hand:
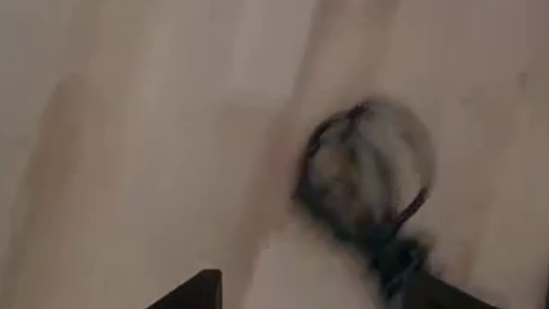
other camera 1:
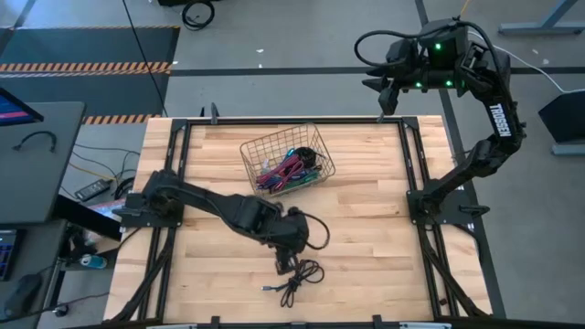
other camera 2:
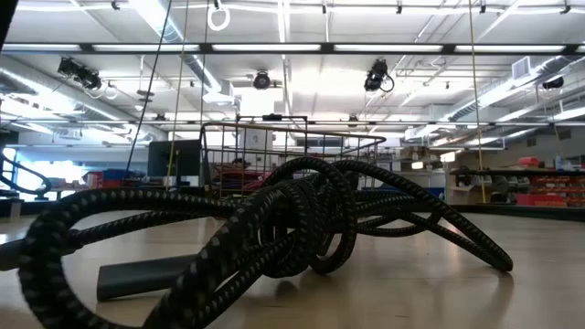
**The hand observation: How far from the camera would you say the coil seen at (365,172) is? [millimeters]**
320mm

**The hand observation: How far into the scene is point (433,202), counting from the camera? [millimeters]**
329mm

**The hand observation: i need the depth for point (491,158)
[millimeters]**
338mm

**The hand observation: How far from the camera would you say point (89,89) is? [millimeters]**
306mm

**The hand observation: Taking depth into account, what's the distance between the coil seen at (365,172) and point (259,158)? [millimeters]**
67mm

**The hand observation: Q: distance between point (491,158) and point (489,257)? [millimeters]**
66mm

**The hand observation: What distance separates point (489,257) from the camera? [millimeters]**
330mm

